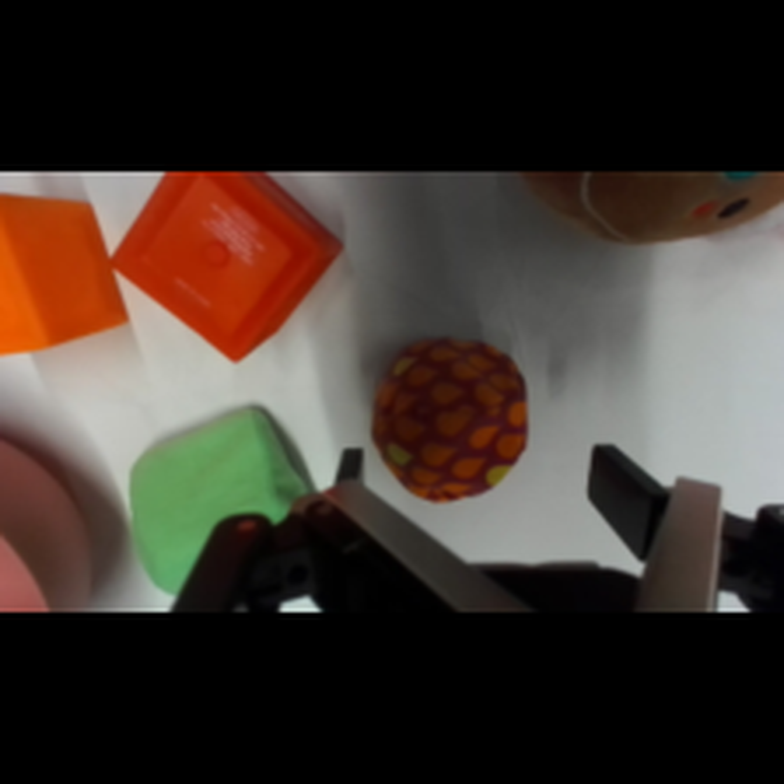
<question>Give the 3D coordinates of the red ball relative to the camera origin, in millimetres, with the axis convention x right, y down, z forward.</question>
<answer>(22, 8, 157)</answer>
